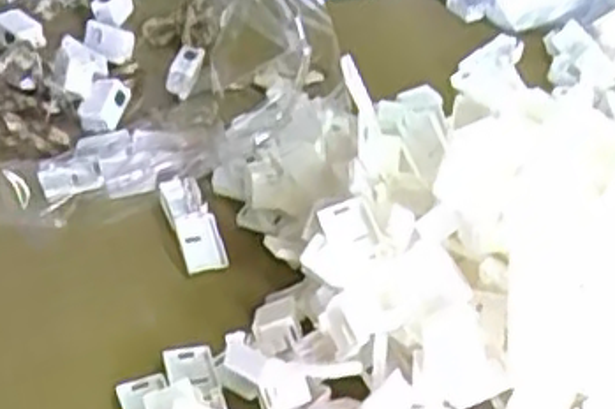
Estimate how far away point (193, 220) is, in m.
0.462
